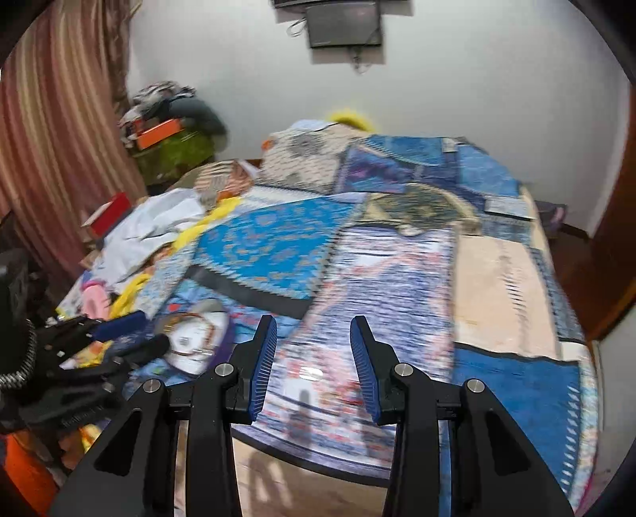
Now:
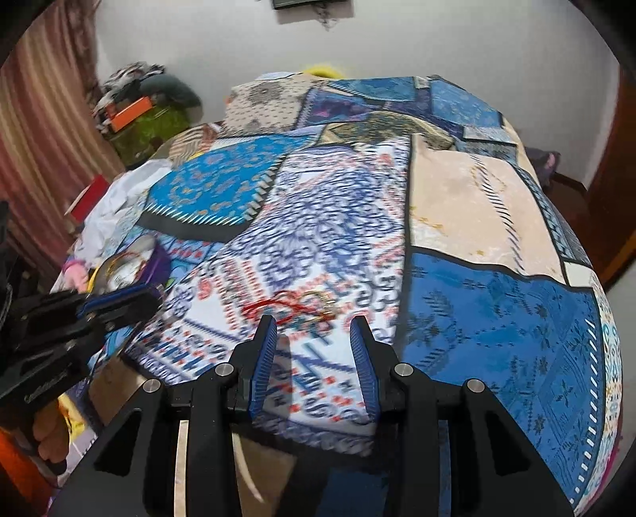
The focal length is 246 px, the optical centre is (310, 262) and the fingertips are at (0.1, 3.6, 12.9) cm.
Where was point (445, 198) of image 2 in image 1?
[478, 294]
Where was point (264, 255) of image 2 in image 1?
[349, 347]
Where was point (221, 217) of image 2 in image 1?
[284, 288]
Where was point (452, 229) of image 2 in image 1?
[483, 324]
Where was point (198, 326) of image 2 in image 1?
[295, 403]
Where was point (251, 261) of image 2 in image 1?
[338, 351]
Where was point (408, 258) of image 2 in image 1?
[454, 353]
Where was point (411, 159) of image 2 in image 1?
[455, 256]
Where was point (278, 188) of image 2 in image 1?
[336, 266]
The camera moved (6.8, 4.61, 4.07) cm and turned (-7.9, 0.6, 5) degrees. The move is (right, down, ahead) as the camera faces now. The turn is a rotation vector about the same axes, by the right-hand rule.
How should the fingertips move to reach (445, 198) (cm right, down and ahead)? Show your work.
In image 1: (478, 294)
Lens distortion: too large to triangulate
Estimated depth ~ 20.1 cm
Right of the camera ~ 12.7 cm
Down from the camera ~ -6.1 cm
Offset = (right, down, depth) - fingertips = (12.7, -6.1, 20.1) - (0.1, 3.6, 12.9) = (12.6, -9.7, 7.2) cm
Would closing now pinch that exact spot? no
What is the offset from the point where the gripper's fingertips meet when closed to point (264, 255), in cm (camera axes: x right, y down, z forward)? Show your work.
In image 1: (349, 347)
Lens distortion: small
Without the rotation = (349, 347) rotated by (7.9, -0.6, -5) degrees = (351, 307)
Shift in x = 351 - 264 = 87 px
Pixels from centre = 351 - 310 = 41 px
Depth = (focal length * move right - pixels from centre * move ahead) / shift = (246 * 6.8 - 41 * 4.07) / 87 = (1672.8 - 166.87) / 87 = 1505.93 / 87 = 17.3 cm
Right of the camera = (x - centre x) * depth / focal length = (264 - 310) * 17.3 / 246 = -3.2 cm
Down from the camera = (y - centre y) * depth / focal length = (255 - 262) * 17.3 / 246 = -0.5 cm
Offset = (right, down, depth) - fingertips = (-3.2, -0.5, 17.3) - (0.1, 3.6, 12.9) = (-3.3, -4.1, 4.4) cm
Would closing now pinch that exact spot? no
